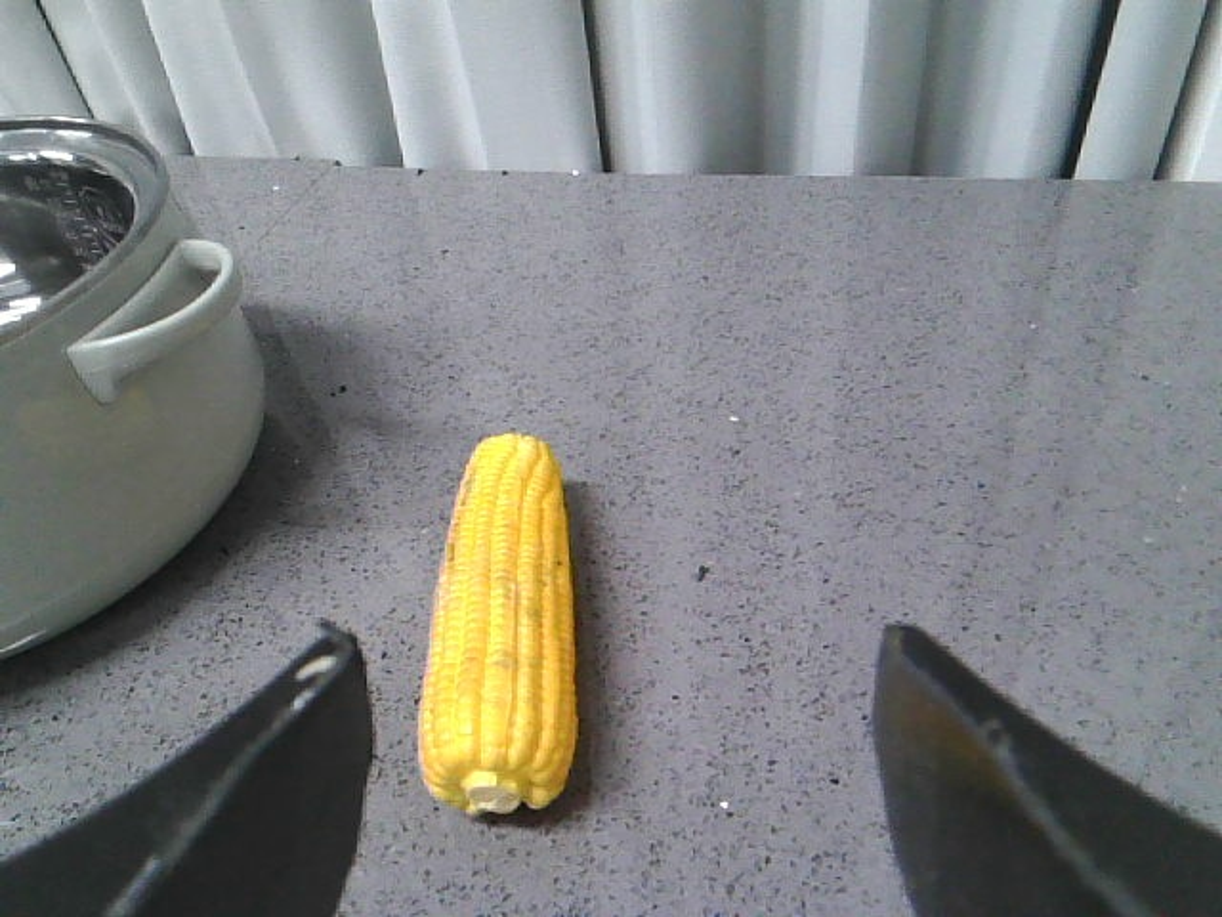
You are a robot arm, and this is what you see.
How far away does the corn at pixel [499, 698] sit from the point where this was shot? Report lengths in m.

That's 0.287 m.

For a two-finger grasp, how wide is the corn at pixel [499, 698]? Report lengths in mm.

Just about 48 mm.

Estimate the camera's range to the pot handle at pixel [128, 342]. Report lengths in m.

Maybe 0.317 m.

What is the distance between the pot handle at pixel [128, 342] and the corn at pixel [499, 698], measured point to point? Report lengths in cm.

Somewhere around 17.3 cm.

